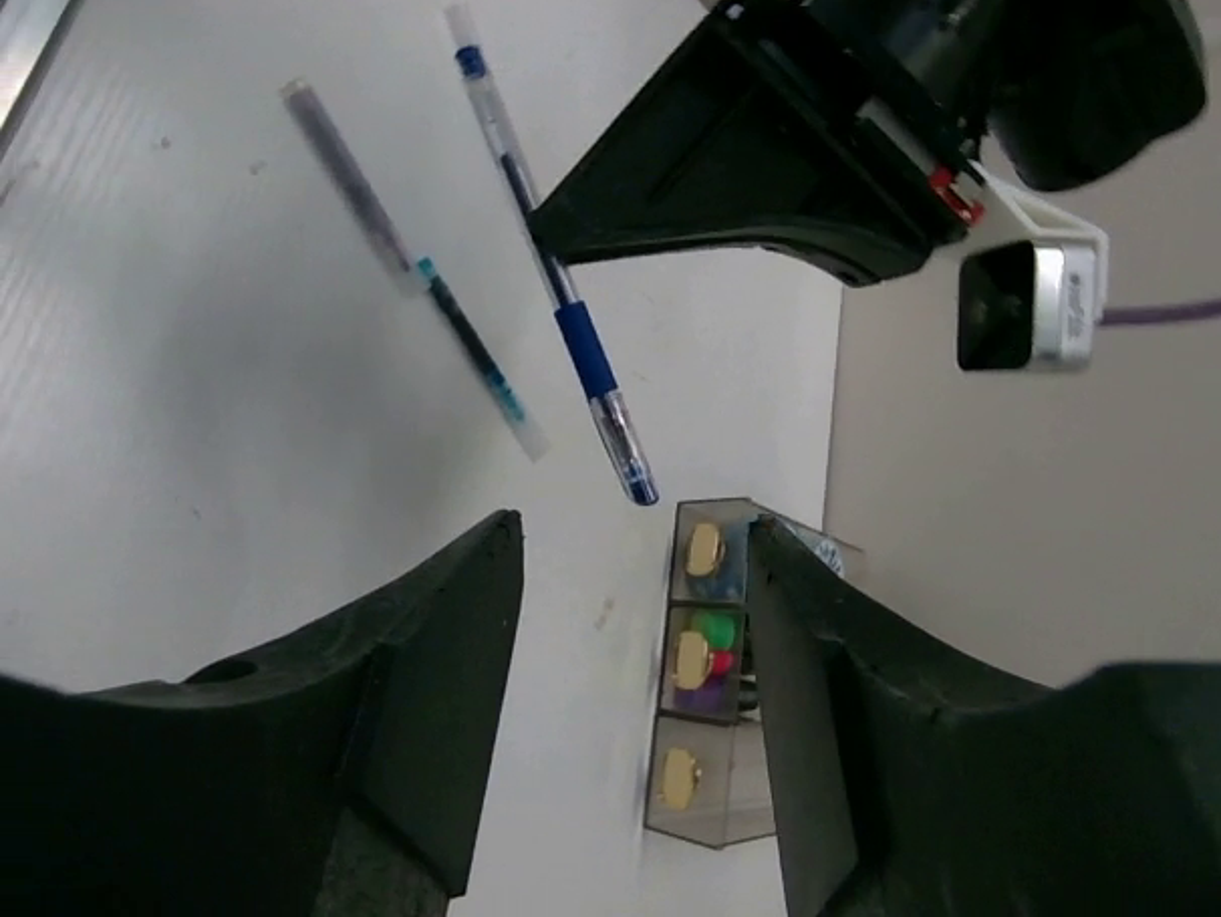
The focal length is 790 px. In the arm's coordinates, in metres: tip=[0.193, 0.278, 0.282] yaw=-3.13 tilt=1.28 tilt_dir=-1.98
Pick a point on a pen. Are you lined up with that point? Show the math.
Pen: pixel (303, 99)
Where the gripper would land if it went straight down: (95, 549)
Error right in the image: about 0.062 m
Error up in the image: about 0.225 m
Image right, in the arm's axes = (cos(yaw), sin(yaw)) = (cos(-3.13), sin(-3.13)) = (-1.000, -0.012)
Image up, in the arm's axes = (-sin(yaw), cos(yaw)) = (0.012, -1.000)
Move = error right * image right + error up * image up = 0.062 * (-1.000, -0.012) + 0.225 * (0.012, -1.000) = (-0.059, -0.226) m
Goal = tip + move = (0.193, 0.278) + (-0.059, -0.226) = (0.134, 0.052) m
Length of the move = sqrt((-0.059)^2 + (-0.226)^2) = 0.234 m
Lined up (within 0.02 m)? 0.234 >= 0.02, so no
